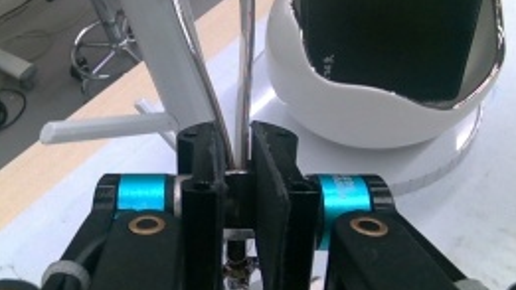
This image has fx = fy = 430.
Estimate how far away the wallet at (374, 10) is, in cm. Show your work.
Real size ~ 9.6 cm
Edge pixels: (295, 10), (477, 10)
Apparent size = 477 - 295 = 182 px
Distance from the camera = focal length * real size / apparent size = 430 * 9.6 / 182 = 22.7 cm
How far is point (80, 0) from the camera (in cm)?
172.0
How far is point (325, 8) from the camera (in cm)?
22.8
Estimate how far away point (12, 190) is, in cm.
36.2
